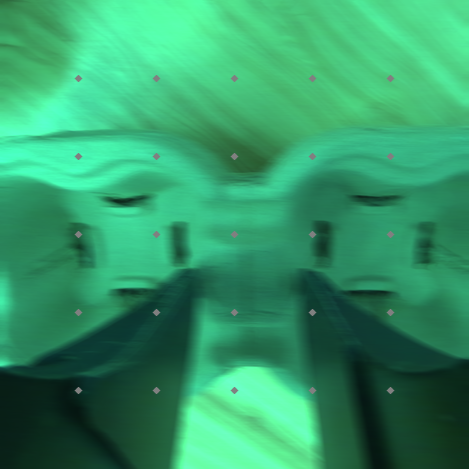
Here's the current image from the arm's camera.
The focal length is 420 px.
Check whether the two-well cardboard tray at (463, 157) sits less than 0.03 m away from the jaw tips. no
